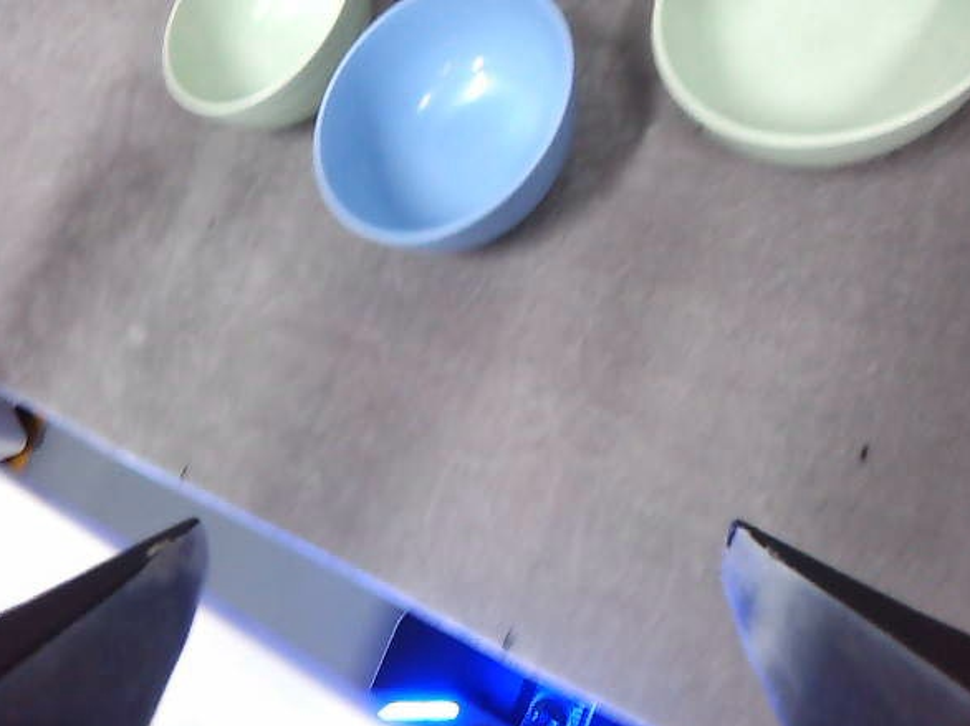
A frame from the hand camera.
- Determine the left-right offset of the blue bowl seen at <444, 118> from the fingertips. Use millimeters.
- 14 millimetres left.
